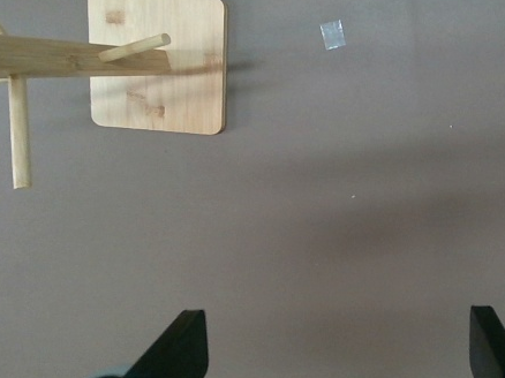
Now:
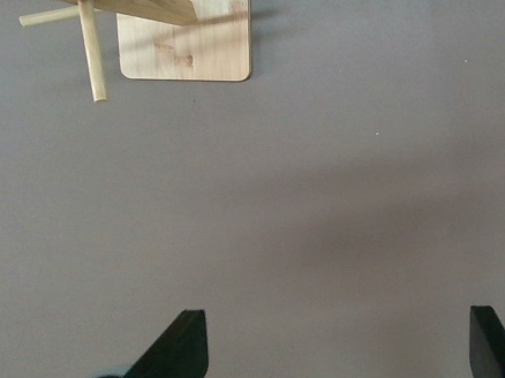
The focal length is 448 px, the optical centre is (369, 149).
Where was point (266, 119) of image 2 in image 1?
[238, 175]
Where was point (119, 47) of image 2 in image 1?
[91, 94]
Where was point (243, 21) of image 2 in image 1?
[218, 74]
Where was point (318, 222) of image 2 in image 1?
[288, 284]
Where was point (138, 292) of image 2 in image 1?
[100, 341]
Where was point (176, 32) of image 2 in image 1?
[149, 82]
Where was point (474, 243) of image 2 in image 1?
[452, 317]
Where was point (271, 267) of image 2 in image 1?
[237, 327]
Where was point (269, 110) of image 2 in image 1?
[241, 165]
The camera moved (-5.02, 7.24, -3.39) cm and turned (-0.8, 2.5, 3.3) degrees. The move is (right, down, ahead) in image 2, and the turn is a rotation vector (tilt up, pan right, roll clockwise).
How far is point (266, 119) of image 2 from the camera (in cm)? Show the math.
Same point in image 1: (238, 175)
Lens distortion: small
Without the rotation = (238, 175) rotated by (0.8, -2.5, -3.3) degrees = (218, 177)
Shift in y = 177 − 119 = 58 px
Pixels from centre = 177 − 149 = 28 px
Depth = (focal length × move down − pixels from centre × move ahead) ÷ shift = (448 × 7.24 − 28 × (-3.39)) ÷ 58 = (3243.52 − (-94.92)) ÷ 58 = 3338.44 ÷ 58 = 57.6 cm
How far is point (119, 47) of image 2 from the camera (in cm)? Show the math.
Same point in image 1: (91, 94)
Lens distortion: small
Without the rotation = (91, 94) rotated by (0.8, -2.5, -3.3) degrees = (60, 103)
Shift in x = 60 − 119 = -59 px
Pixels from centre = 60 − 369 = -309 px
Depth = (focal length × move right − pixels from centre × move ahead) ÷ shift = (448 × (-5.02) − (-309) × (-3.39)) ÷ (-59) = (-2248.96 − 1047.51) ÷ (-59) = -3296.47 ÷ (-59) = 55.9 cm
